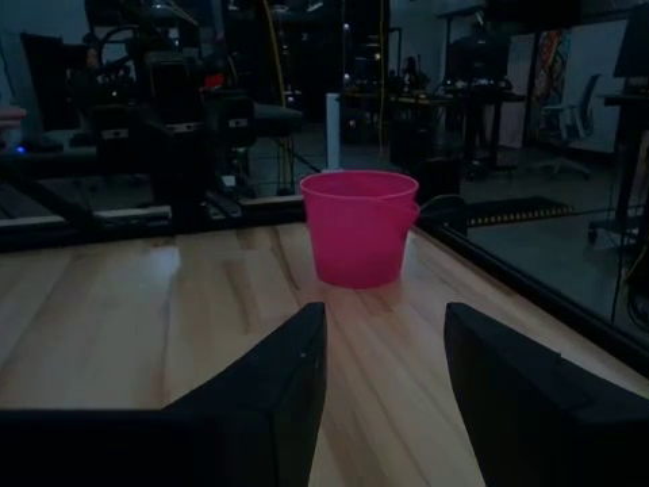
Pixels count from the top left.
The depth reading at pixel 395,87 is 491.5 centimeters.
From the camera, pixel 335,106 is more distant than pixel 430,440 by 460.3 centimeters.
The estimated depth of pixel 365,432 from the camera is 30.9 centimeters.
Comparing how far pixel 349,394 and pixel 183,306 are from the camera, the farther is pixel 183,306.
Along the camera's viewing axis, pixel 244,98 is 56.7 centimeters out.
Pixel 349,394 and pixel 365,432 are 4.1 centimeters apart.
